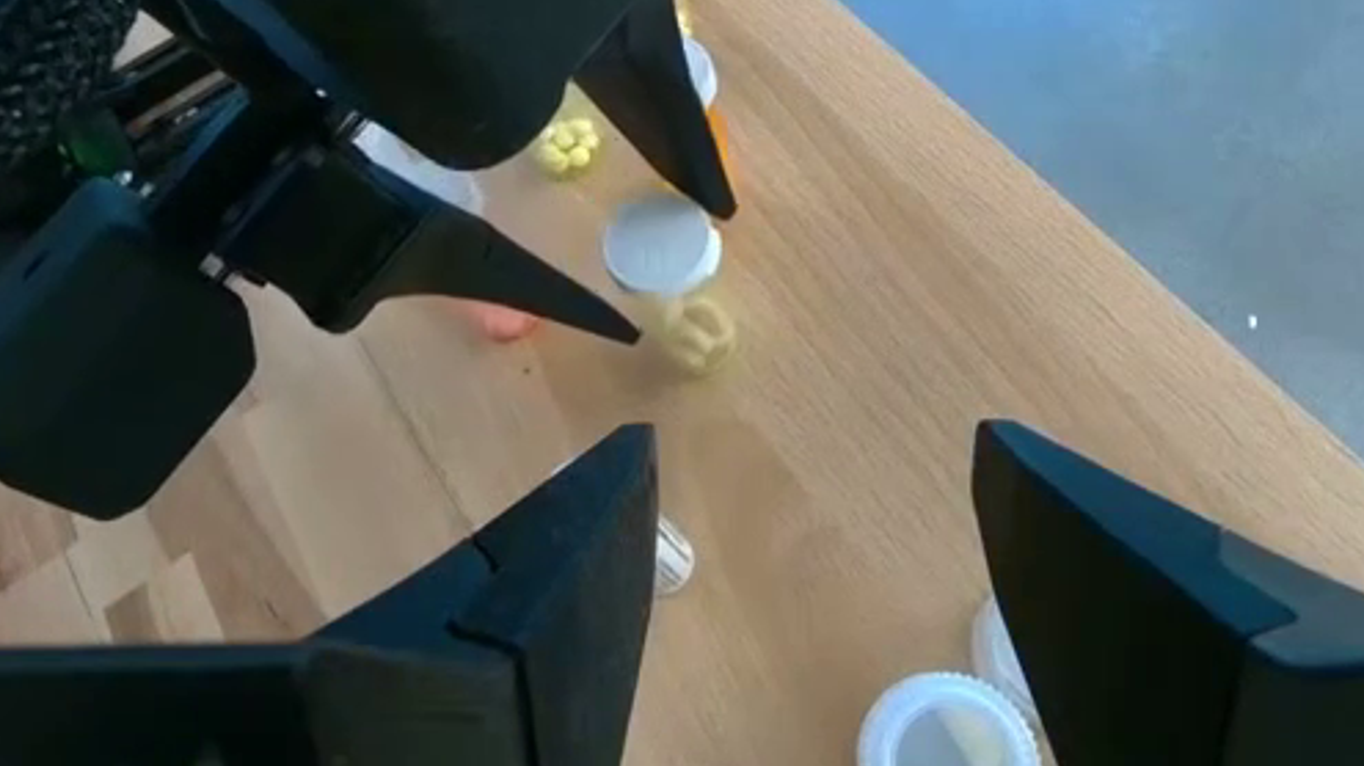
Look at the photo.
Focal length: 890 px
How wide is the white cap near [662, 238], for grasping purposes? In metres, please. 0.027 m
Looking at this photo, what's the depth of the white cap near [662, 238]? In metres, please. 0.205 m
